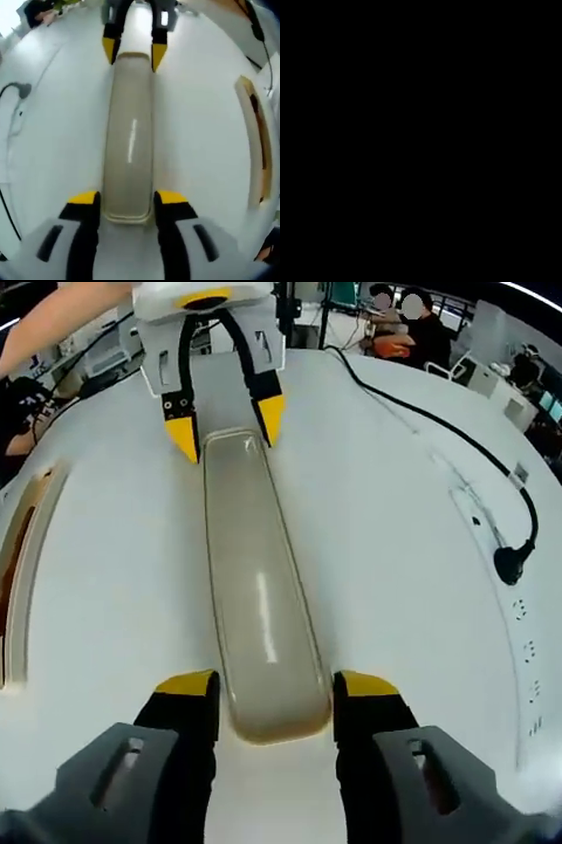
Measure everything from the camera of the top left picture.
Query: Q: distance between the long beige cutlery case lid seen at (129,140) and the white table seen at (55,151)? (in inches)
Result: 4.0
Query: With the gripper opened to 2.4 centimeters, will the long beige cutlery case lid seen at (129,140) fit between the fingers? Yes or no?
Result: No.
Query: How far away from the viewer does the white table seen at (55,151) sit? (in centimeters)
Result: 14.2
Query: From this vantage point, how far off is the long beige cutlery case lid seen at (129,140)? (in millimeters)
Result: 129
